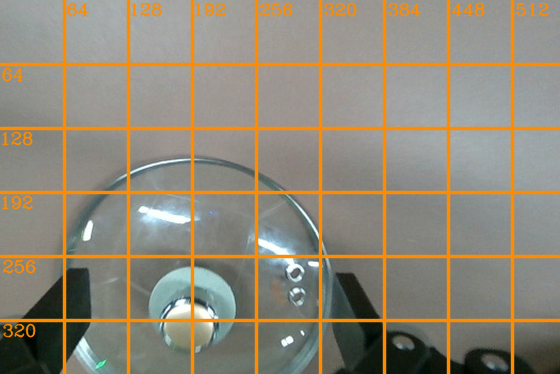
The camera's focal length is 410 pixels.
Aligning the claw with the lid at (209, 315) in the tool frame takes 0.011 meters to the left and 0.082 meters down.
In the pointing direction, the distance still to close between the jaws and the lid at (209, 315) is 0.137 meters.
